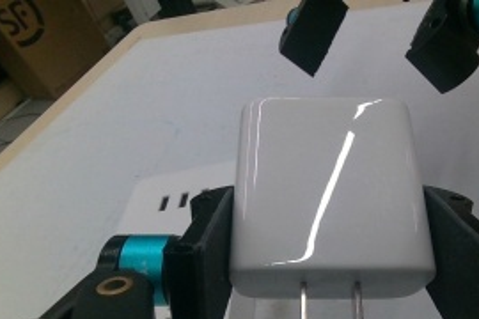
Is the breadth of the small white plug adapter smaller than 120 mm? Answer yes or no. yes
I want to know how far the small white plug adapter is from the camera. approx. 93 mm
